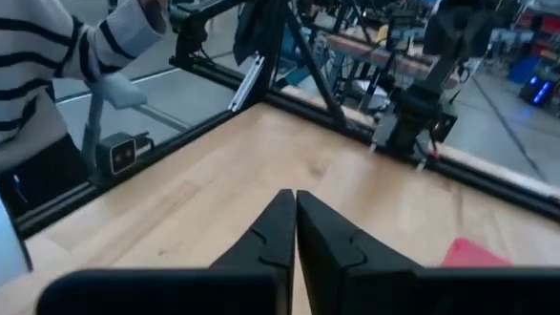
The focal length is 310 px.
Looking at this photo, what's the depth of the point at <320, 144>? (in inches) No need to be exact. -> 26 in
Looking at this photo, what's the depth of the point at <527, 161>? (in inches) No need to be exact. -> 120 in
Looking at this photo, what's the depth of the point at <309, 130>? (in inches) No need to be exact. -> 28 in
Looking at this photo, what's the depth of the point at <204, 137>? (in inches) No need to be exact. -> 23 in
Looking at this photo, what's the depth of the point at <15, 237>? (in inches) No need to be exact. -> 7 in
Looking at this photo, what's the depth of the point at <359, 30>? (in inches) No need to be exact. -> 83 in
